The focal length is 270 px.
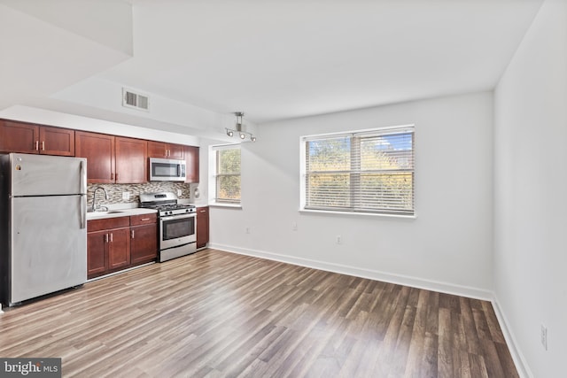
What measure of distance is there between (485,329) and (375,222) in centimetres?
170

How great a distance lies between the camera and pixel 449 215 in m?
3.42

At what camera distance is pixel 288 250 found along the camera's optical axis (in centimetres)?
476

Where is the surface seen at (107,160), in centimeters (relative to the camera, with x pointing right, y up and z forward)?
(-278, 45, 429)

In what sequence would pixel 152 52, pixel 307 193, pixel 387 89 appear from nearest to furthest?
pixel 152 52 → pixel 387 89 → pixel 307 193

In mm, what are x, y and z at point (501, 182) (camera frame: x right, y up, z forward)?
(2218, 63, 2758)

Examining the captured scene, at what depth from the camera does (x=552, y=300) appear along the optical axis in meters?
1.53

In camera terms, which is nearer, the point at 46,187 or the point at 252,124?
the point at 46,187

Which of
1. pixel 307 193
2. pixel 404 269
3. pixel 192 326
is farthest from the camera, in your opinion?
pixel 307 193

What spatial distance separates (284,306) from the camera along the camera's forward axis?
10.1ft

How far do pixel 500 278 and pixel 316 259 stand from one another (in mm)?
2376

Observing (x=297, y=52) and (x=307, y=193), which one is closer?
(x=297, y=52)

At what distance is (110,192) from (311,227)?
3470 millimetres

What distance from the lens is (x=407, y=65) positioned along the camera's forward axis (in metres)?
2.49

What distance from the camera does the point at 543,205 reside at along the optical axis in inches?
65.2

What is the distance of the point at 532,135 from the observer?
187 centimetres

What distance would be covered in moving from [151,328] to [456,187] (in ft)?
12.3

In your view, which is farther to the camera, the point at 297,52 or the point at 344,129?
the point at 344,129

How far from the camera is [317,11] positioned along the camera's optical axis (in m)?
1.71

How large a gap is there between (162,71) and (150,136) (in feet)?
8.37

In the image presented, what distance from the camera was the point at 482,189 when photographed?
3.24 metres

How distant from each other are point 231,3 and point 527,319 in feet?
9.61

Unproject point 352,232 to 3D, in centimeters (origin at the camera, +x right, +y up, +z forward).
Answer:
(105, -66, 413)
